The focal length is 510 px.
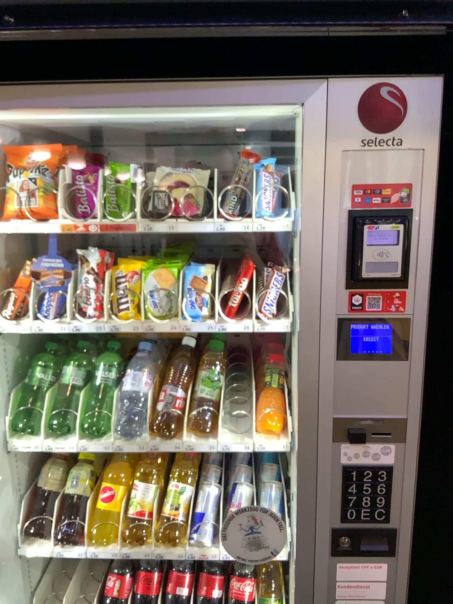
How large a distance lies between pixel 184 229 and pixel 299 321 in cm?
31

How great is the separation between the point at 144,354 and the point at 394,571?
2.42 ft

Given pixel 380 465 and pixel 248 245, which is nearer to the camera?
pixel 380 465

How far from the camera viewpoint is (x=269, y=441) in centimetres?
112

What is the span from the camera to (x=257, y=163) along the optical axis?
3.12 feet

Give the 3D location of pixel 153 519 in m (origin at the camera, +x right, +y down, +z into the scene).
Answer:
(-0.18, 0.55, 1.25)

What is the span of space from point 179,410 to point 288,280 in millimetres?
388

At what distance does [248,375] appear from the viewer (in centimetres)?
144

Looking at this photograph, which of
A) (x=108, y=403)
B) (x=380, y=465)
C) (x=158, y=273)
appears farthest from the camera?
(x=108, y=403)

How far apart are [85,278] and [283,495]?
2.25 ft

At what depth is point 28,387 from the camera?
116 cm

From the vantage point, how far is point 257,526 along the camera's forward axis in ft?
3.28

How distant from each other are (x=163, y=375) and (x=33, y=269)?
0.39 m

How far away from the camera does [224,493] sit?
1.29 m

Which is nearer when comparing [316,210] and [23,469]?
[316,210]

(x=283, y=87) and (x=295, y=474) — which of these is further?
(x=295, y=474)

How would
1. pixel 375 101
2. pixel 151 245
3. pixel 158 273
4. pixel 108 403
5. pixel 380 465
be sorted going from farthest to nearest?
pixel 151 245, pixel 108 403, pixel 158 273, pixel 380 465, pixel 375 101

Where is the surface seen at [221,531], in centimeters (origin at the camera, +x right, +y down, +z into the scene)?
(-1, 47, 102)

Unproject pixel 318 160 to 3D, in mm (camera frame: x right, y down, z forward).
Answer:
(151, -219, 826)

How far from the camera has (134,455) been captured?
1.24 meters

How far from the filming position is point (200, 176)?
1057mm

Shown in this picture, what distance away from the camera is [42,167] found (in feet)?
3.54

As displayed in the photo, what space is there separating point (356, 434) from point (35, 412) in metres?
0.70
